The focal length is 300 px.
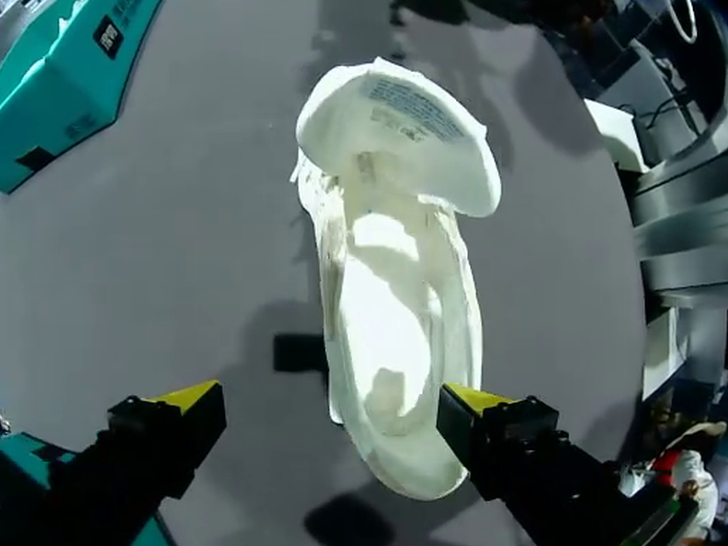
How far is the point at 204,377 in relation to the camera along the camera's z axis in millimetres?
209

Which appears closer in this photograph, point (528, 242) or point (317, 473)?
point (317, 473)

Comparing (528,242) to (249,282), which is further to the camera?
(528,242)

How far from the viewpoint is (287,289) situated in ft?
0.73

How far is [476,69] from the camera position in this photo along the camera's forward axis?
10.38 inches

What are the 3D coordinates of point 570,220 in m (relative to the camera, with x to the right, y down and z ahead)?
(0.214, -0.055, 0.250)

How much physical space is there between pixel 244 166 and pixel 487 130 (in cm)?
23.2

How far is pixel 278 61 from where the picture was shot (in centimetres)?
24.8

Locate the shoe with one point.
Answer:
(397, 296)

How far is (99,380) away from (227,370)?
0.526 feet

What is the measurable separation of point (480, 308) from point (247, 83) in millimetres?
308

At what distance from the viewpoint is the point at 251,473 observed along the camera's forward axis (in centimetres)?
20.1

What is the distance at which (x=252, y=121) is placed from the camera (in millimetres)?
237

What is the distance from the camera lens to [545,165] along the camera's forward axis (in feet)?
0.83

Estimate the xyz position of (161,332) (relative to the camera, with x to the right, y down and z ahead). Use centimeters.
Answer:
(-17.4, 5.1, 21.0)

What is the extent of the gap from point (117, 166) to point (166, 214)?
106 millimetres

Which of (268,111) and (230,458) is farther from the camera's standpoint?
(268,111)

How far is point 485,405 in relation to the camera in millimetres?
84
